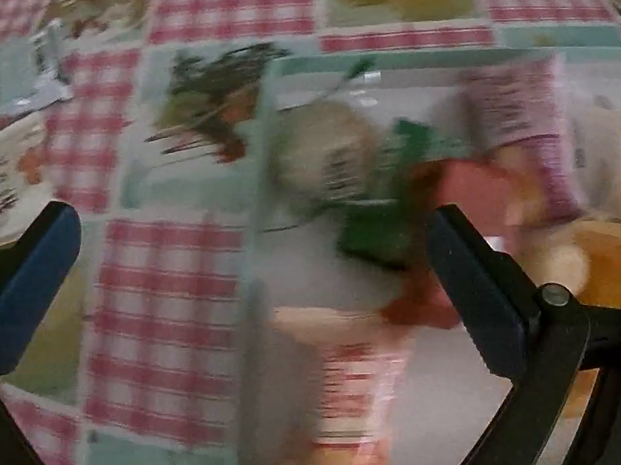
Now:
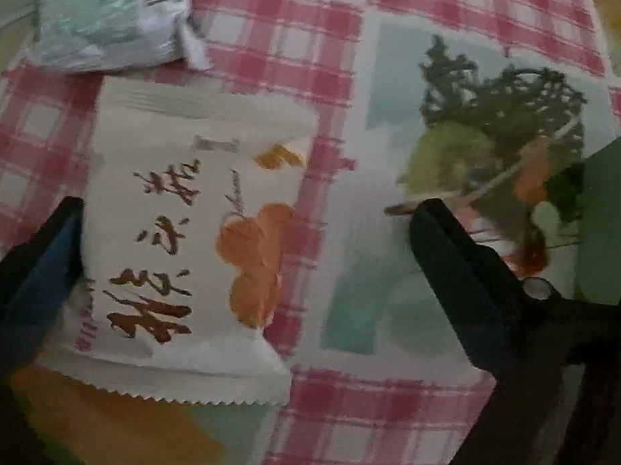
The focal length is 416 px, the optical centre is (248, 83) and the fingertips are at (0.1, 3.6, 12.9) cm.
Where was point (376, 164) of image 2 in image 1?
[141, 120]
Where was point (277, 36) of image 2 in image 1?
[102, 75]
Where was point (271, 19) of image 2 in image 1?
[100, 67]
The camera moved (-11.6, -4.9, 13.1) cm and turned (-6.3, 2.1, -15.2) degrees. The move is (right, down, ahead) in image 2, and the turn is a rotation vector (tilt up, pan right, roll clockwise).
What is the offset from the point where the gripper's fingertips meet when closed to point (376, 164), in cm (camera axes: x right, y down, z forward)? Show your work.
Match in image 1: (141, 120)
Lens distortion: small
With the camera's turn undone = (141, 120) rotated by (6.3, -2.1, 15.2) degrees = (125, 43)
Parallax in x = 125 - 376 = -251 px
Pixels from centre = 125 - 248 = -123 px
Depth = (focal length × move right - pixels from centre × move ahead) / parallax = (416 × (-11.6) - (-123) × 13.1) / (-251) = (-4825.6 - (-1611.3)) / (-251) = -3214.3 / (-251) = 12.8 cm
Right of the camera ≈ 4.1 cm
Down from the camera ≈ 2.6 cm
From the fingertips = (right, down, depth) - fingertips = (4.1, 2.6, 12.8) - (0.1, 3.6, 12.9) = (4.0, -1.0, -0.1) cm
Between the fingers? maybe
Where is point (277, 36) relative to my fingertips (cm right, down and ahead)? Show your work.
Match in image 1: (102, 75)
Lens distortion: too large to triangulate
Estimated depth ≈ 14.6 cm
Right of the camera = (x - centre x) × depth / focal length = (277 - 248) × 14.6 / 416 = 1.0 cm
Down from the camera = (y - centre y) × depth / focal length = (36 - 83) × 14.6 / 416 = -1.6 cm
From the fingertips = (right, down, depth) - fingertips = (1.0, -1.6, 14.6) - (0.1, 3.6, 12.9) = (0.9, -5.2, 1.7) cm
Between the fingers? no
